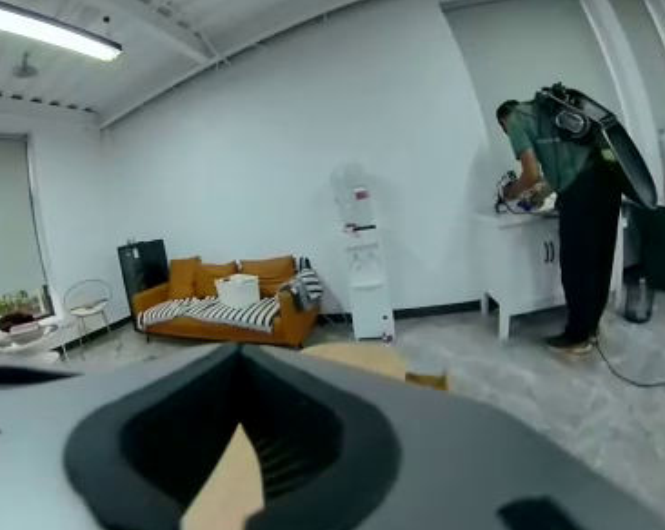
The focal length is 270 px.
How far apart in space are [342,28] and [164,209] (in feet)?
8.37

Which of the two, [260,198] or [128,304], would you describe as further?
[128,304]

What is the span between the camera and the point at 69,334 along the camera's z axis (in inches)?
80.72

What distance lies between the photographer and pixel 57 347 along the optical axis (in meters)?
1.91

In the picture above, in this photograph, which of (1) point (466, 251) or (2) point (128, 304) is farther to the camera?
(2) point (128, 304)

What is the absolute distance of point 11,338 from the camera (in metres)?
1.33

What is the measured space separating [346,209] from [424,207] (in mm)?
634

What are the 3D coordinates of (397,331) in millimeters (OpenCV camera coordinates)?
(509, 516, 2241)

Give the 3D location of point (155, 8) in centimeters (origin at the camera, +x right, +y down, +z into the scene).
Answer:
(-117.6, -190.3, 119.8)

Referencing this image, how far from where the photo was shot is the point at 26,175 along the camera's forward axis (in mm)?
1652

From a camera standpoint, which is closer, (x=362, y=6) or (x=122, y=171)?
(x=362, y=6)

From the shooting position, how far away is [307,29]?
1901 millimetres

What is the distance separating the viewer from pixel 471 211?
212.3cm

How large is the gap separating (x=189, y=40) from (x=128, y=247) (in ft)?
7.09

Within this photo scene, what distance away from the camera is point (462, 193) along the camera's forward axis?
2.10 meters

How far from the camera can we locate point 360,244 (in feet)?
6.59

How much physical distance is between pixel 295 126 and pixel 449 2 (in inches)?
67.63

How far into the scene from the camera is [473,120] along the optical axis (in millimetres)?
1951

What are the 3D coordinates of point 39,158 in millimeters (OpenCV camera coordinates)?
(-3026, -1046, 1680)

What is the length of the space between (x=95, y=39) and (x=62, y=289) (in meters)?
2.51

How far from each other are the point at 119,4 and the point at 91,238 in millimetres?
2530
